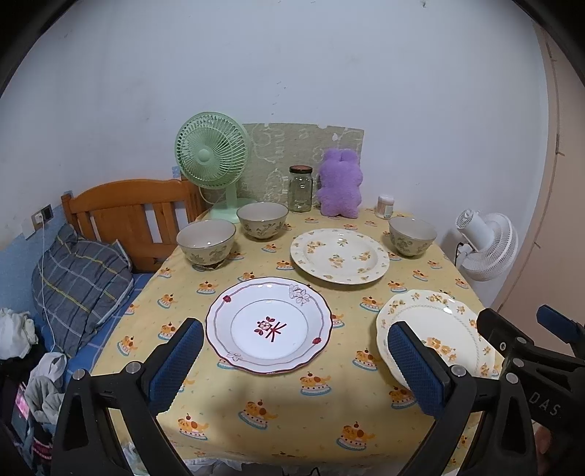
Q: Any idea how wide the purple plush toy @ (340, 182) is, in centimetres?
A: About 12.7 centimetres, judging by the image.
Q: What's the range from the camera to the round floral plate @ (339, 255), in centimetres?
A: Roughly 49.0 centimetres from the viewpoint.
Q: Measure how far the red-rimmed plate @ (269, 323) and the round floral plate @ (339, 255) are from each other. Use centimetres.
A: I'd say 23.7 centimetres.
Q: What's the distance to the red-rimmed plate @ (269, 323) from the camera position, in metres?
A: Maybe 0.324 metres.
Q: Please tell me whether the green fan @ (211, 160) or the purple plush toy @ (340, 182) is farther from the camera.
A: the purple plush toy
